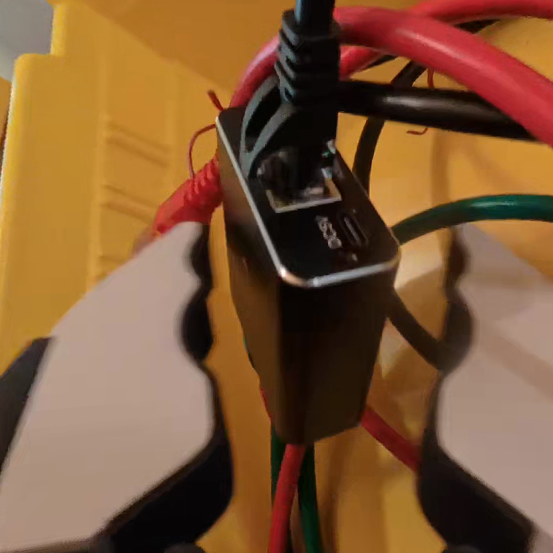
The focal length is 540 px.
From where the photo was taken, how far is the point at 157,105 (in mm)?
202

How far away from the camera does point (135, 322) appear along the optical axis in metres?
0.099

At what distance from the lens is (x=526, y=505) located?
2.47 inches

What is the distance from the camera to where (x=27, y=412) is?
0.083m

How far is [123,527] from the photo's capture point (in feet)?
0.217

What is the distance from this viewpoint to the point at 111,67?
7.52 inches

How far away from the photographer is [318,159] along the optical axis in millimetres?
95

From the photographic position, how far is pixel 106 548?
2.54 inches
